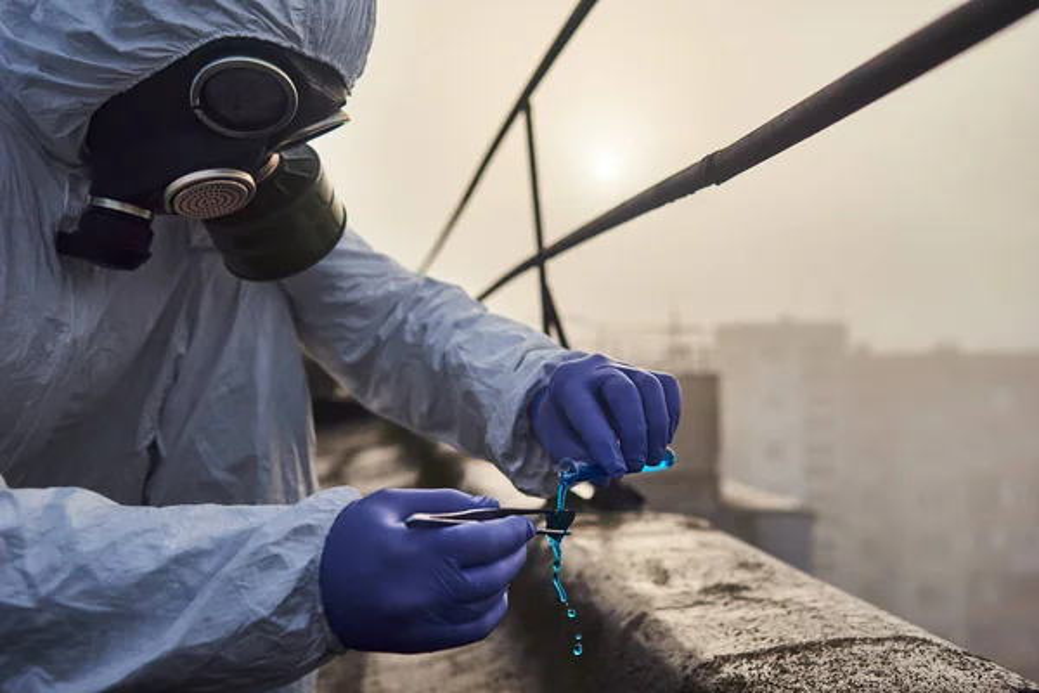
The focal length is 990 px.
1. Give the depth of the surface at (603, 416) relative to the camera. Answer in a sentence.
Judging by eye, the surface at (603, 416) is 72.8cm from the camera.
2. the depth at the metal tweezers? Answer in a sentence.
Relative to the camera, the metal tweezers sit at a depth of 63.5cm.
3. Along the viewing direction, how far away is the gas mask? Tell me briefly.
The gas mask appears at a camera distance of 72.0cm.
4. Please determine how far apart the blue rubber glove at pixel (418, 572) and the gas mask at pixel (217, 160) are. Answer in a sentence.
Going straight from the blue rubber glove at pixel (418, 572) to the gas mask at pixel (217, 160) covers 34.1cm.
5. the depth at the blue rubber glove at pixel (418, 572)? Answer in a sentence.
Measured from the camera, the blue rubber glove at pixel (418, 572) is 58.8cm away.
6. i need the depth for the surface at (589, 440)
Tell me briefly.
The surface at (589, 440) appears at a camera distance of 71.8cm.
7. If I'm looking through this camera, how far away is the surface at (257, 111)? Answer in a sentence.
From where the picture was taken, the surface at (257, 111) is about 70.3cm away.
